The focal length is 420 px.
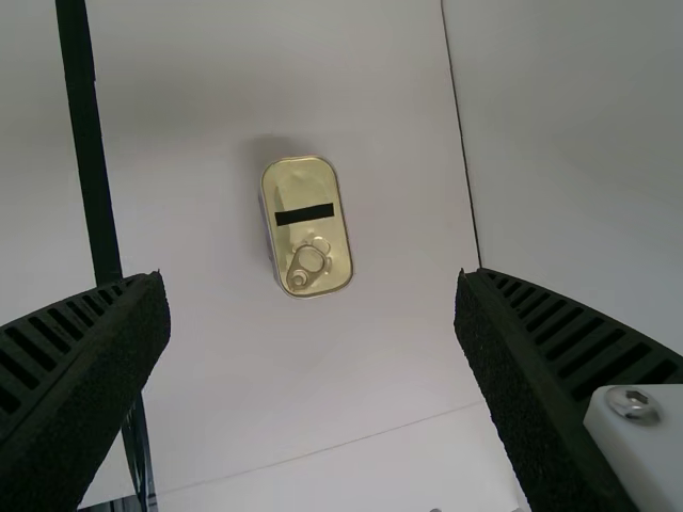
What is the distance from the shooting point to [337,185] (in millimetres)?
310

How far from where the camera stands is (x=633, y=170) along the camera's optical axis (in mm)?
251

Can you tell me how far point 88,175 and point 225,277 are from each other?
125 mm

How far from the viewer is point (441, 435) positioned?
376 millimetres

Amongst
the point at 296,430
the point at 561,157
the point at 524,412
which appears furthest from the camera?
the point at 296,430

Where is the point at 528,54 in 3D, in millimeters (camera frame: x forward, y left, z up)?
(311, -140, 150)

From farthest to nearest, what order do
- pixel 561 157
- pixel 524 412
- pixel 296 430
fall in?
pixel 296 430 → pixel 561 157 → pixel 524 412

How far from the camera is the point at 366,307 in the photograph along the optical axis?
1.187 ft

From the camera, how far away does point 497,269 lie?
38.0 cm

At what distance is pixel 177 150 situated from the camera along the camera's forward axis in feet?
1.062

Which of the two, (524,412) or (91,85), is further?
(91,85)

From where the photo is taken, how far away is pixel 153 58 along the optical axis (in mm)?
321

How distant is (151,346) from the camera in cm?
10.6

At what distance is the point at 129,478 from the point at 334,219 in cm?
24.3

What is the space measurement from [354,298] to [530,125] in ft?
0.641

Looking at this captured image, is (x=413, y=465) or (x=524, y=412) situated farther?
(x=413, y=465)

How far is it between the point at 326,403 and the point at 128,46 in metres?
0.322

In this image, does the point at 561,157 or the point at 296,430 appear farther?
the point at 296,430

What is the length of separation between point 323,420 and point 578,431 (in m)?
0.310

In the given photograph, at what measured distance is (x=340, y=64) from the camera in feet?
1.194

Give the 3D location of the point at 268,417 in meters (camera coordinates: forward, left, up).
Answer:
(0.335, 0.059, -0.130)

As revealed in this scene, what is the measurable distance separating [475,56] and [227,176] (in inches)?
9.37

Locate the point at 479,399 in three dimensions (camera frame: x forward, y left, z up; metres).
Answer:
(0.390, -0.128, -0.134)
